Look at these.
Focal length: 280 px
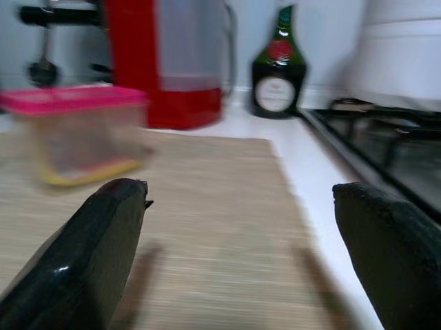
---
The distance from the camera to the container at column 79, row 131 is 198 mm.
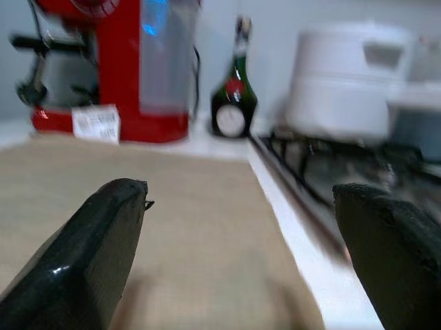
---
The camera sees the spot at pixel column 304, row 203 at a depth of 273 mm.
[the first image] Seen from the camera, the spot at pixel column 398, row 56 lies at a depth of 326 mm.
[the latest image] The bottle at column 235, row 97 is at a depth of 557 mm.
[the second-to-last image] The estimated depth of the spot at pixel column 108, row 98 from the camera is 204 mm.
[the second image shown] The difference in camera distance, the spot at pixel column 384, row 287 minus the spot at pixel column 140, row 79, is -362 mm.
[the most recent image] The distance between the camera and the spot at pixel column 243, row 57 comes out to 560 mm.
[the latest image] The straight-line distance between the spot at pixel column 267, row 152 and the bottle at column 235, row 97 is 149 mm.
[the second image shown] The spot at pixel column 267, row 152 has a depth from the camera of 473 mm.
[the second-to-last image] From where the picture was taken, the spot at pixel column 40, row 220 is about 162 mm away.
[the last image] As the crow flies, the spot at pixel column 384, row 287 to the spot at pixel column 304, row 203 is 204 mm.
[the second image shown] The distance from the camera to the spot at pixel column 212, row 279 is 164 mm.
